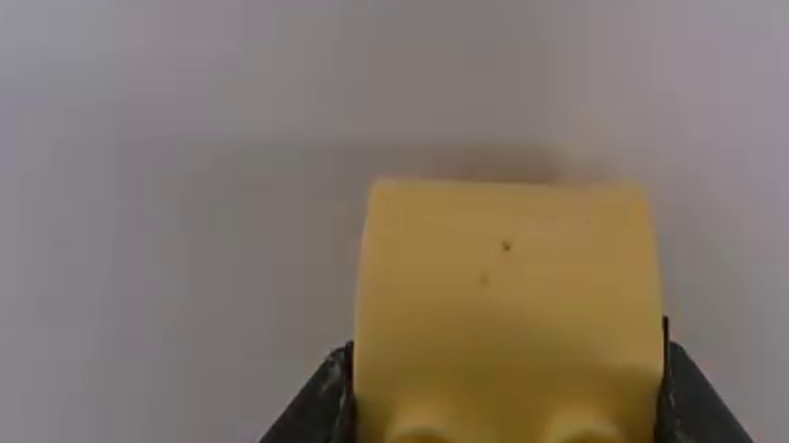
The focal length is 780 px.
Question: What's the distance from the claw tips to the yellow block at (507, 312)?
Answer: Around 0.7 inches

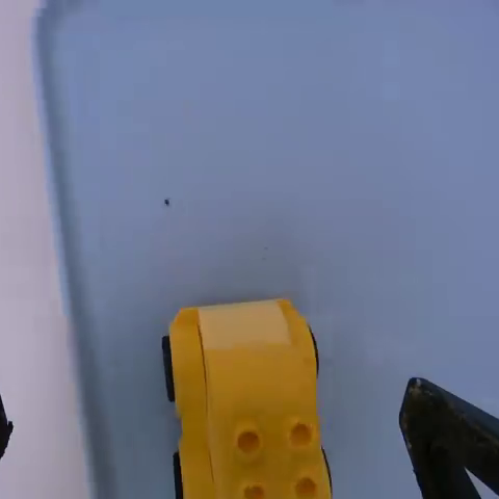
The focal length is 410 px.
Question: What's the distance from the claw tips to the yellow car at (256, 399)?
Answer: Around 1.3 inches

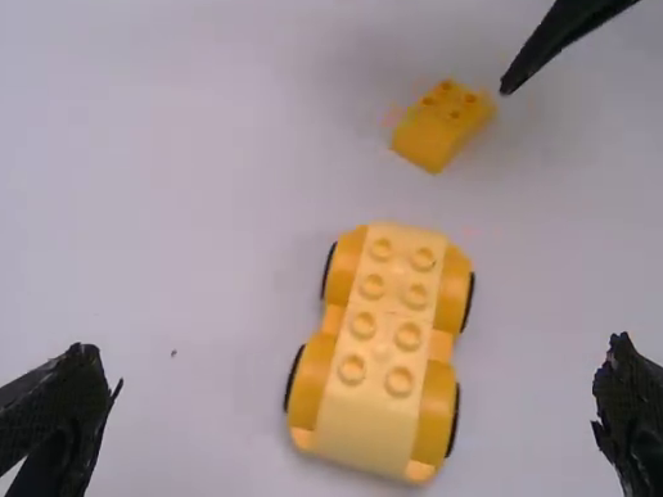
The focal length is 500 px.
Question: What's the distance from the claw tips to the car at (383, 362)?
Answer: Around 3.1 inches

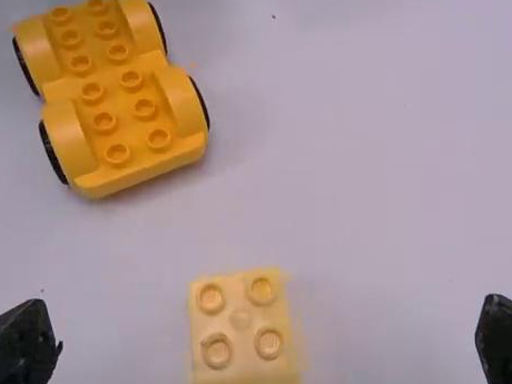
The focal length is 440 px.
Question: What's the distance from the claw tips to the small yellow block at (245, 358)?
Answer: Around 1.6 inches

